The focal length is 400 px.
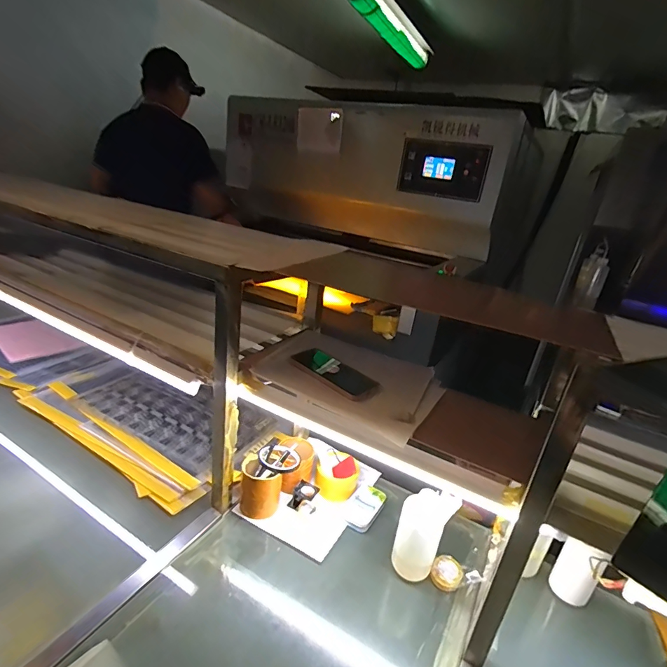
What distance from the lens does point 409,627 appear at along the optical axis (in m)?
0.665

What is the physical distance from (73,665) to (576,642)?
2.708 feet

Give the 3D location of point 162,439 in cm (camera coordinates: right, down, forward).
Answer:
(-43.0, 26.7, 101.1)

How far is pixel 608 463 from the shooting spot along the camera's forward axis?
0.605 m

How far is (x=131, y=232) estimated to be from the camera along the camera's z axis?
2.970 ft

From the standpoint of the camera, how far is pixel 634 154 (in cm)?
210.2

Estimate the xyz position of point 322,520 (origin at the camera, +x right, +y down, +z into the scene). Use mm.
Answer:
(-22, 387, 831)

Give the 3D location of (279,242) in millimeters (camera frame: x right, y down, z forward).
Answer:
(-153, -261, 1150)

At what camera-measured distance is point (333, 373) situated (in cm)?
72.8

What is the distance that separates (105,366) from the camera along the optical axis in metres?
1.332

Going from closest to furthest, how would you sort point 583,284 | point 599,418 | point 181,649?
point 181,649, point 599,418, point 583,284

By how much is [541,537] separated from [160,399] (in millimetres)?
1017

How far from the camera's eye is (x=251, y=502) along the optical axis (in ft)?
2.683

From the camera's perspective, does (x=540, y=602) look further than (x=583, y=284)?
No

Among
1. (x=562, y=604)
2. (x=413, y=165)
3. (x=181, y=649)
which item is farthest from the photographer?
(x=413, y=165)

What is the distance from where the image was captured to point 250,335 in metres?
0.846

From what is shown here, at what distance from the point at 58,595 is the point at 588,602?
36.42 inches

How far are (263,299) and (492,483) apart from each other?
5.708 feet

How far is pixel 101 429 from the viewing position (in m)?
1.028

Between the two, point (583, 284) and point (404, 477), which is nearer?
point (404, 477)

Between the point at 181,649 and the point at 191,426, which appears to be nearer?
the point at 181,649

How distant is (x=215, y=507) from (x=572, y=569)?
691 millimetres

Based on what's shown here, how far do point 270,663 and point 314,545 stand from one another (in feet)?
0.703
